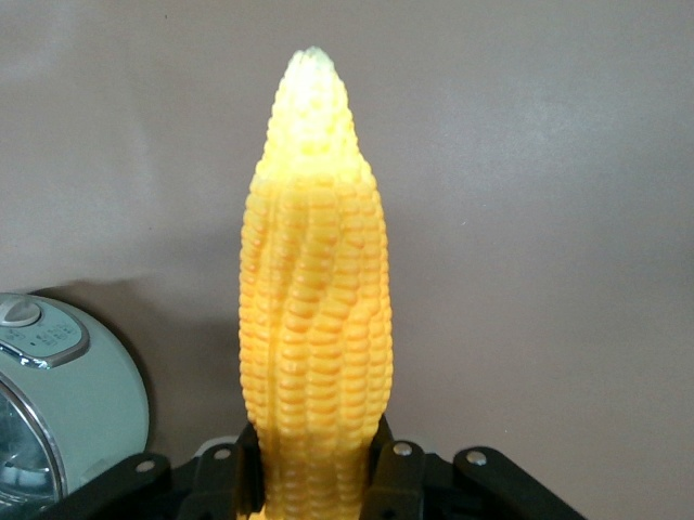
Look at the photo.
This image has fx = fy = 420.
[request] Can you see the corn?
[reply] Yes.
[request] From where this photo was taken, how far away is pixel (56, 333)?
[reply] About 0.396 m.
